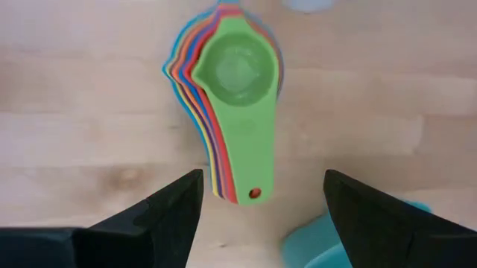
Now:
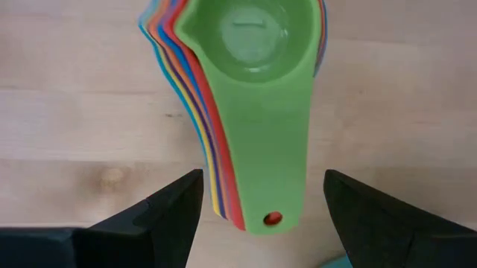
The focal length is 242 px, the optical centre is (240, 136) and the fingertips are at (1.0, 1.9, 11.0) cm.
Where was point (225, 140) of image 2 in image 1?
[224, 145]
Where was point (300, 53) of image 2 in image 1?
[267, 87]
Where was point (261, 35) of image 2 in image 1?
[242, 75]
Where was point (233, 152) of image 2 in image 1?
[230, 153]
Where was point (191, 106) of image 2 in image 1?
[200, 124]
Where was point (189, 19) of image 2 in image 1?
[198, 69]
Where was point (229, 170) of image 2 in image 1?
[227, 165]
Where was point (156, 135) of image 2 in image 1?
[162, 142]
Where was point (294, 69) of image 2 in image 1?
[264, 97]
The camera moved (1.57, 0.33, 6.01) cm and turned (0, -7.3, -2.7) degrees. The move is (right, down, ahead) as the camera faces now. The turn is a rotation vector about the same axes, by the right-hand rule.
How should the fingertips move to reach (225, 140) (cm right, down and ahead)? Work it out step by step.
In image 1: (224, 145)
Lens distortion: small
Without the rotation = (224, 145) rotated by (0, 7.3, 2.7) degrees = (254, 145)
Parallax in x = 254 − 225 = 29 px
Pixels from centre = 254 − 240 = 14 px
Depth = (focal length × move right − pixels from centre × move ahead) ÷ parallax = (242 × 1.57 − 14 × 6.01) ÷ 29 = (379.94 − 84.14) ÷ 29 = 295.8 ÷ 29 = 10.2 cm
Right of the camera = (x − centre x) × depth ÷ focal length = (225 − 240) × 10.2 ÷ 242 = -0.6 cm
Down from the camera = (y − centre y) × depth ÷ focal length = (140 − 136) × 10.2 ÷ 242 = 0.2 cm
Offset = (right, down, depth) − fingertips = (-0.6, 0.2, 10.2) − (1.0, 1.9, 11.0) = (-1.6, -1.7, -0.8) cm
Would closing now pinch that exact spot? no
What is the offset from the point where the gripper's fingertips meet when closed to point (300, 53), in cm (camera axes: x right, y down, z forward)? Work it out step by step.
In image 1: (267, 87)
Lens distortion: small
Without the rotation = (267, 87) rotated by (0, 7.3, 2.7) degrees = (301, 88)
Parallax in y = 88 − 53 = 35 px
Pixels from centre = 88 − 136 = -48 px
Depth = (focal length × move down − pixels from centre × move ahead) ÷ parallax = (242 × 0.33 − (-48) × 6.01) ÷ 35 = (79.86 − (-288.48)) ÷ 35 = 368.34 ÷ 35 = 10.5 cm
Right of the camera = (x − centre x) × depth ÷ focal length = (300 − 240) × 10.5 ÷ 242 = 2.6 cm
Down from the camera = (y − centre y) × depth ÷ focal length = (53 − 136) × 10.5 ÷ 242 = -3.6 cm
Offset = (right, down, depth) − fingertips = (2.6, -3.6, 10.5) − (1.0, 1.9, 11.0) = (1.6, -5.5, -0.5) cm
Would closing now pinch that exact spot? no
